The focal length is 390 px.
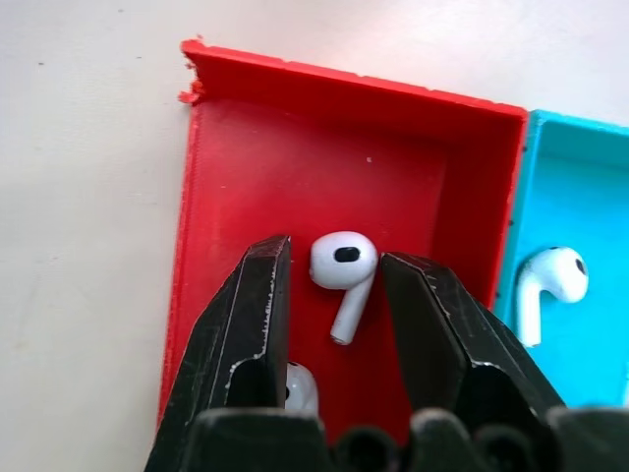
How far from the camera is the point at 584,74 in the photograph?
116 millimetres

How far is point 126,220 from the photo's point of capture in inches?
4.13

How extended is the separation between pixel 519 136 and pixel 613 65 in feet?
0.220

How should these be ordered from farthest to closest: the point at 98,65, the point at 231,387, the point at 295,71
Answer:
the point at 98,65, the point at 295,71, the point at 231,387

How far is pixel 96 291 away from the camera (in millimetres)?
105

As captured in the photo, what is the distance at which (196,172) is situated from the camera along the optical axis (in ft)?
0.344

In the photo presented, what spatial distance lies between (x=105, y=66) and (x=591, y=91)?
14.1 cm

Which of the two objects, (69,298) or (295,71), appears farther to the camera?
(69,298)

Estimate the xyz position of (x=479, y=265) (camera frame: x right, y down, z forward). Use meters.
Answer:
(0.040, 0.007, 0.091)

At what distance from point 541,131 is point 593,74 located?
52mm

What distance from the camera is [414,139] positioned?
0.110 metres

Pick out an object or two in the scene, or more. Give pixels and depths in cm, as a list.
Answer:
- earbuds [342,265]: 9.9 cm

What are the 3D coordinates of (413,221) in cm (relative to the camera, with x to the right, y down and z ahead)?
(3.0, -0.4, 11.2)

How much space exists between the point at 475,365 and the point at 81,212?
102 mm

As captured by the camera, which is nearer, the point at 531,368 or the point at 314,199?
the point at 531,368

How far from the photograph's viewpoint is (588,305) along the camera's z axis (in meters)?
0.117

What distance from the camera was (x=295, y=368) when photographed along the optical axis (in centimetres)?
10.4

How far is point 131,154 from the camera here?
0.104 metres
